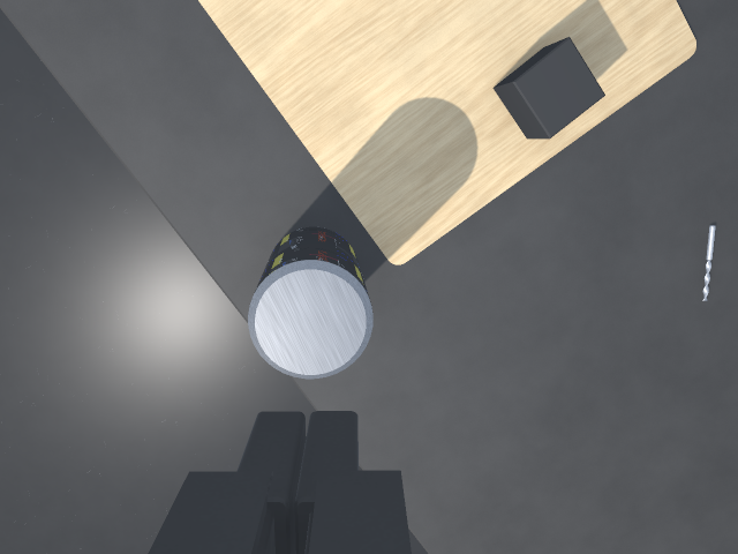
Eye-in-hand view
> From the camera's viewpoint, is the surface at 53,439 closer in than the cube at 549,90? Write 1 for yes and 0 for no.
0
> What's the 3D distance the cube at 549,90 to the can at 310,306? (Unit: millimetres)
203 millimetres
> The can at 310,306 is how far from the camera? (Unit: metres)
0.291 metres
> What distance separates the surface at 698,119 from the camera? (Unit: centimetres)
40.8 centimetres
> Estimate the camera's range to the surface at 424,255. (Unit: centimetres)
41.5 centimetres
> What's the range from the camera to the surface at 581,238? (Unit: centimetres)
42.2 centimetres
